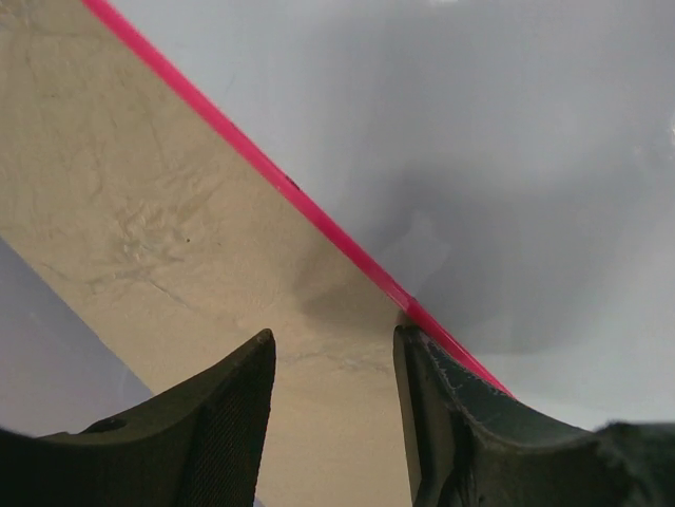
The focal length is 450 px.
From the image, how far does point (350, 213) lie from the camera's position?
0.127 m

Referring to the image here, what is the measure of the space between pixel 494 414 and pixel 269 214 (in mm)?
87

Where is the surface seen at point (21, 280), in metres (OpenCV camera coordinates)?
(-0.155, 0.013, 0.231)

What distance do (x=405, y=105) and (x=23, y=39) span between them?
4.41 inches

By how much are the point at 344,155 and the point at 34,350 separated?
220mm

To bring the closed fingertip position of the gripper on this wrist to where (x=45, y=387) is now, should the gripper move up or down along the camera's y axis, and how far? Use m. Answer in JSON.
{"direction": "down", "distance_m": 0.046}

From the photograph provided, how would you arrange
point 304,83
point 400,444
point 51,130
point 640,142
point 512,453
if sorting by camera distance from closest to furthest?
point 512,453
point 640,142
point 304,83
point 51,130
point 400,444

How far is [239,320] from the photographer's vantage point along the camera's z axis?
179mm

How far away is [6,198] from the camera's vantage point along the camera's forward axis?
0.188m

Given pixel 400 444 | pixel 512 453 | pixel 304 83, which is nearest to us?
pixel 512 453

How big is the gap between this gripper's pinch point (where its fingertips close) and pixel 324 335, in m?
0.019

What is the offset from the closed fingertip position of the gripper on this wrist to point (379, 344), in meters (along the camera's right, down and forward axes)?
(0.013, 0.006, 0.009)

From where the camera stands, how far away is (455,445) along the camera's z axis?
7.6 centimetres

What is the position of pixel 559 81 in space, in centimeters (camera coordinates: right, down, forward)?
(4.4, -3.4, 8.7)

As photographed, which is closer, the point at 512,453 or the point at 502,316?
the point at 512,453

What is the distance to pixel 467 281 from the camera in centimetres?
12.5

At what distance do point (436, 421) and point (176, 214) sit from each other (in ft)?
0.354

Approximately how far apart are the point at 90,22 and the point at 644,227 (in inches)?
5.75

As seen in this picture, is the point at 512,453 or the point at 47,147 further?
the point at 47,147

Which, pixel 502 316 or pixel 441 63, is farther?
pixel 502 316

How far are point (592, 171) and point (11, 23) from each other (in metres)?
0.158

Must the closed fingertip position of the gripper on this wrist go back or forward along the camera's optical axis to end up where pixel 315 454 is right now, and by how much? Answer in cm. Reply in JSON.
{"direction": "forward", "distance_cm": 8.1}

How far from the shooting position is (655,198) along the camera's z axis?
0.092 m

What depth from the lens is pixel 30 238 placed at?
0.655 ft

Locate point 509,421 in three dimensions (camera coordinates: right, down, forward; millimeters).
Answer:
(30, 29, 76)

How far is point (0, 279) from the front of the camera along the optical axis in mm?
234

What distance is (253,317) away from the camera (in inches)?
6.87
